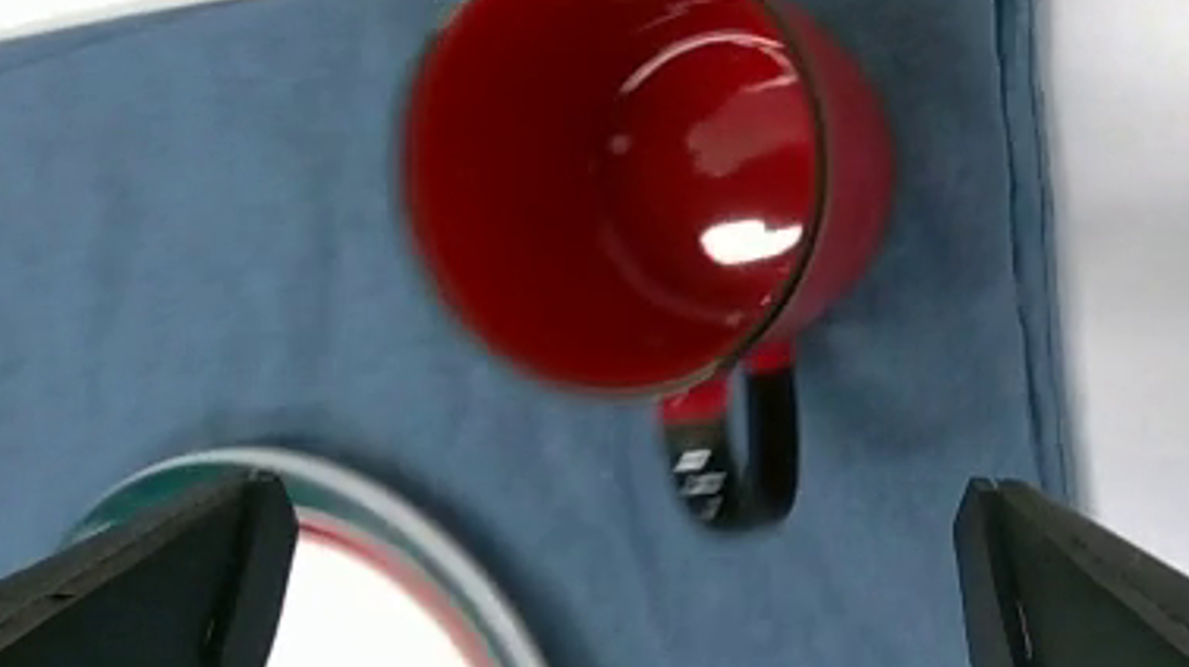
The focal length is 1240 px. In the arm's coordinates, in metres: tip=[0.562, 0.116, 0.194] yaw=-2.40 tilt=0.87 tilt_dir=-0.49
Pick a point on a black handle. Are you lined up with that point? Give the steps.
Black handle: at (725, 495)
Where the gripper would land if it went straight down: (895, 386)
Offset right in the picture ~ -0.021 m
Offset up in the picture ~ -0.016 m
Picture right, in the arm's axes = (cos(yaw), sin(yaw)) = (cos(-2.40), sin(-2.40)) = (-0.737, -0.675)
Picture up, in the arm's axes = (-sin(yaw), cos(yaw)) = (0.675, -0.737)
Move = offset right * picture right + offset up * picture up = -0.021 * (-0.737, -0.675) + (-0.016) * (0.675, -0.737) = (0.005, 0.026) m
New position = tip + move = (0.562, 0.116) + (0.005, 0.026) = (0.567, 0.142) m
Length of the move = sqrt(0.005**2 + 0.026**2) = 0.026 m
Lined up (within 0.02 m)? 0.026 >= 0.02, so no
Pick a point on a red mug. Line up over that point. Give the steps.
Red mug: at (649, 174)
Where the gripper would land if it went straight down: (895, 386)
Offset right in the picture ~ -0.060 m
Offset up in the picture ~ 0.053 m
Picture right, in the arm's axes = (cos(yaw), sin(yaw)) = (cos(-2.40), sin(-2.40)) = (-0.737, -0.675)
Picture up, in the arm's axes = (-sin(yaw), cos(yaw)) = (0.675, -0.737)
Move = offset right * picture right + offset up * picture up = -0.060 * (-0.737, -0.675) + 0.053 * (0.675, -0.737) = (0.080, 0.001) m
New position = tip + move = (0.562, 0.116) + (0.080, 0.001) = (0.642, 0.117) m
Length of the move = sqrt(0.080**2 + 0.001**2) = 0.080 m
Lined up before moving (within 0.02 m)? 0.080 >= 0.02, so no
